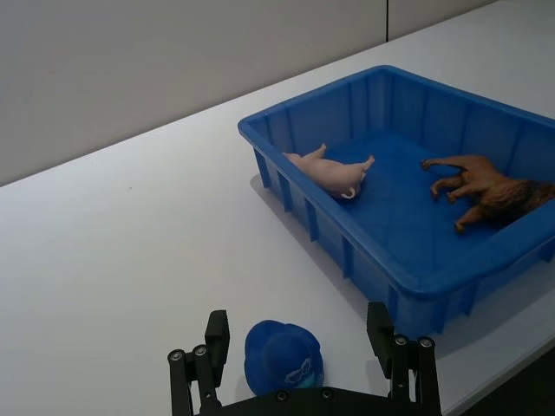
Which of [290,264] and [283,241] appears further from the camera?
[283,241]

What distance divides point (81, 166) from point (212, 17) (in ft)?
0.92

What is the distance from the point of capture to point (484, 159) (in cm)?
28.1

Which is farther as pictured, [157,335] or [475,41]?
[475,41]

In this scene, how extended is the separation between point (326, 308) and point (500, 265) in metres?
0.12

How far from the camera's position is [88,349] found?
0.829ft

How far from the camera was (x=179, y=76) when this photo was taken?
50.9 centimetres

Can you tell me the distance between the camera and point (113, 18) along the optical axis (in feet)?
1.44

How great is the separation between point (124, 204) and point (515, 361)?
1.221 ft

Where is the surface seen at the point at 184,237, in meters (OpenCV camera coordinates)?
(-0.091, 0.033, 0.328)

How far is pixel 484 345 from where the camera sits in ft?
0.68

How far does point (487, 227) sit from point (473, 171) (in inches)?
1.83

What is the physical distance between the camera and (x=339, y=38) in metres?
0.59

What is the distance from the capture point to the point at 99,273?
0.31 metres

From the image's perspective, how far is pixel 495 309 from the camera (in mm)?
222

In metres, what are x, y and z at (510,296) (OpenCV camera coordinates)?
(0.155, 0.063, 0.226)

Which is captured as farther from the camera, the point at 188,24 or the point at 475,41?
the point at 475,41

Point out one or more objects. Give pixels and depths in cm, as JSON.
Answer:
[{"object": "pig", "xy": [332, 171], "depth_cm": 30.4}, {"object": "blue doll", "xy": [284, 354], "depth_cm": 17.7}, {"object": "lion", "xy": [486, 190], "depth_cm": 25.3}]
